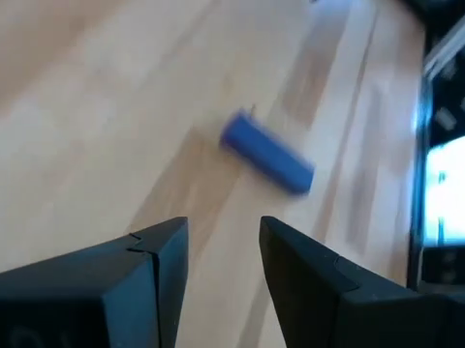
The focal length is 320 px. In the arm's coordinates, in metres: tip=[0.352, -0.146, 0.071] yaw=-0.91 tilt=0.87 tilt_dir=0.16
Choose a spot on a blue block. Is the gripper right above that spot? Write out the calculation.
Blue block: at (249, 139)
Where the gripper would land: (145, 258)
Error right in the image ≈ 0.064 m
Error up in the image ≈ 0.083 m
Image right, in the arm's axes = (cos(yaw), sin(yaw)) = (cos(-0.91), sin(-0.91)) = (0.614, -0.790)
Image up, in the arm's axes = (-sin(yaw), cos(yaw)) = (0.790, 0.614)
Move = error right × image right + error up × image up = 0.064 × (0.614, -0.790) + 0.083 × (0.790, 0.614) = (0.105, 0.000) m
Target = tip + move = (0.352, -0.146) + (0.105, 0.000) = (0.457, -0.146) m
Length of the move = √(0.105² + 0.000²) = 0.105 m
Lined up (within 0.02 m)? 0.105 ≥ 0.02, so no
